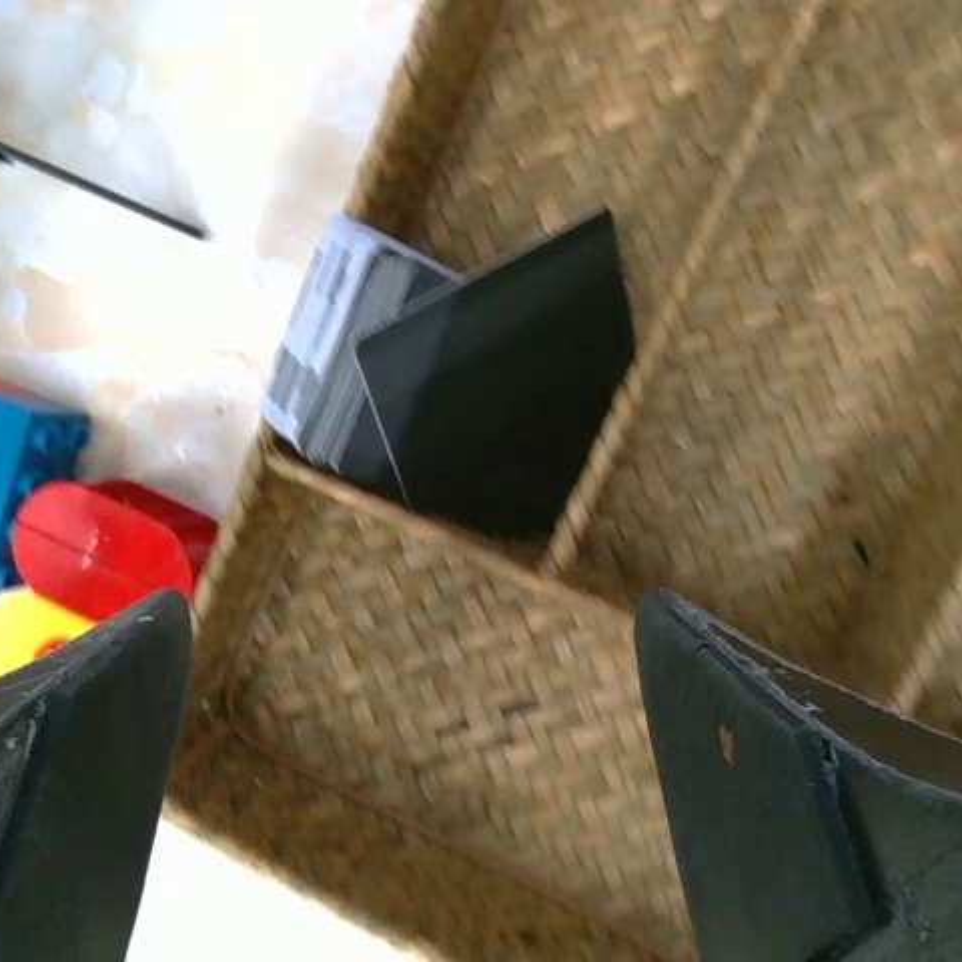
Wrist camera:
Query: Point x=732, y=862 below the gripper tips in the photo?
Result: Yes.
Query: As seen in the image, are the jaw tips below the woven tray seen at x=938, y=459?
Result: Yes.
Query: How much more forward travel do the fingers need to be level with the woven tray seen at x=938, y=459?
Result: Around 0.080 meters.
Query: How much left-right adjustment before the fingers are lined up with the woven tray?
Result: 0.144 meters right.
